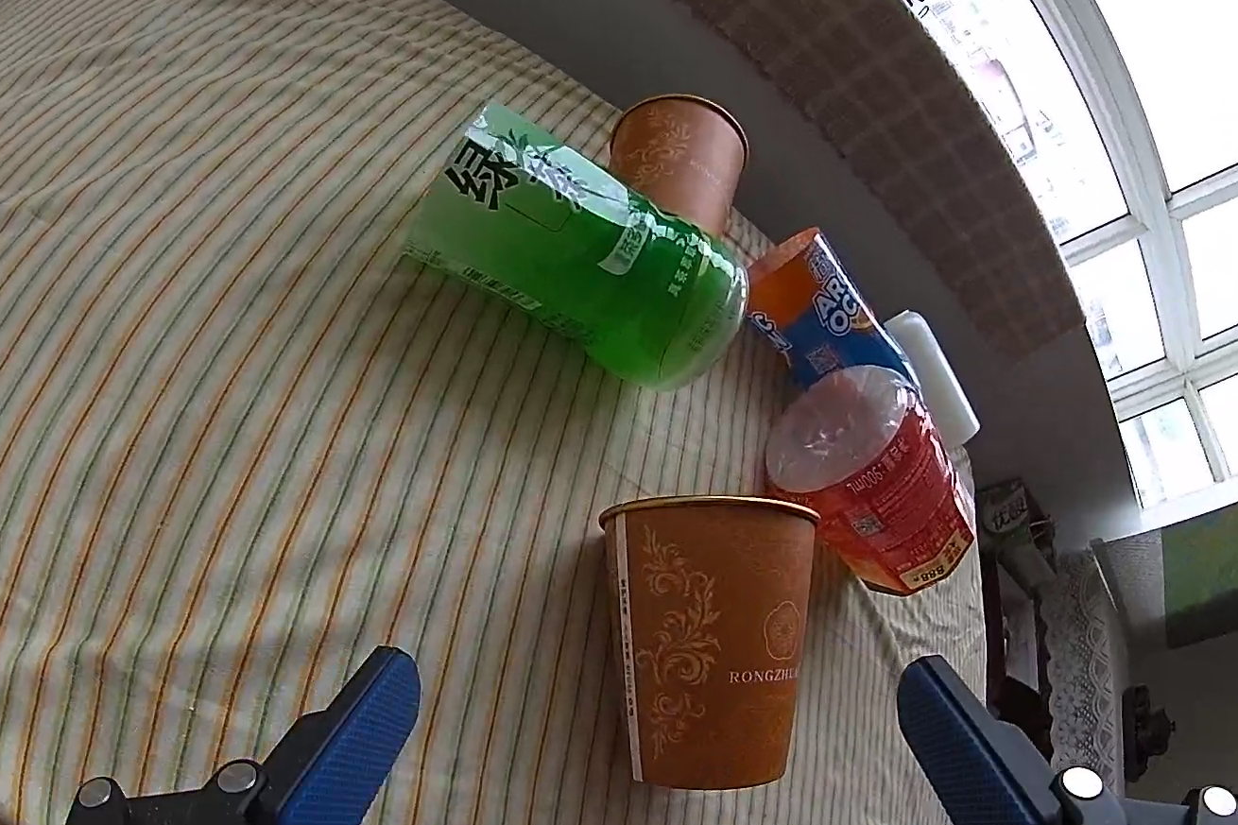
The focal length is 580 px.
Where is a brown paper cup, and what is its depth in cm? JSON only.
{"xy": [713, 642], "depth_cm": 15.5}
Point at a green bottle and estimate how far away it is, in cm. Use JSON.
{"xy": [576, 254], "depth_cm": 17.2}
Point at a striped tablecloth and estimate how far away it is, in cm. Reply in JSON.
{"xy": [179, 386], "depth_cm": 11.9}
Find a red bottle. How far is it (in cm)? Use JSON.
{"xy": [878, 486], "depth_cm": 23.2}
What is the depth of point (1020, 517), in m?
0.77
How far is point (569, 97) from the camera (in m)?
0.28
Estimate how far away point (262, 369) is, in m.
0.14
